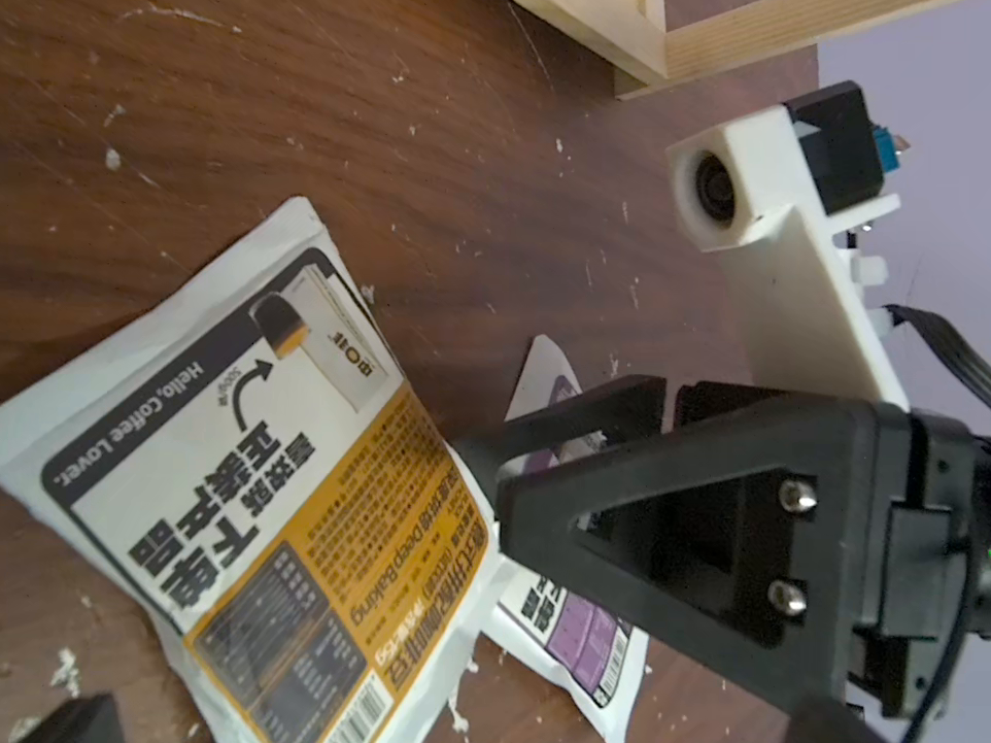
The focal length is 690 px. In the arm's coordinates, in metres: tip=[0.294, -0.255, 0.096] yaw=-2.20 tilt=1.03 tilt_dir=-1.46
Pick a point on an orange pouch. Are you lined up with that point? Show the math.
Orange pouch: at (272, 506)
Spot straight below the gripper: (167, 619)
Error right in the picture: about 0.023 m
Error up in the picture: about 0.019 m
Picture right, in the arm's axes = (cos(yaw), sin(yaw)) = (cos(-2.20), sin(-2.20)) = (-0.589, -0.808)
Picture up, in the arm's axes = (-sin(yaw), cos(yaw)) = (0.808, -0.589)
Move = error right * picture right + error up * picture up = 0.023 * (-0.589, -0.808) + 0.019 * (0.808, -0.589) = (0.002, -0.030) m
Target = tip + move = (0.294, -0.255) + (0.002, -0.030) = (0.296, -0.285) m
Distance to move = sqrt(0.002^2 + (-0.030)^2) = 0.030 m
Lined up (within 0.02 m)? 0.030 >= 0.02, so no
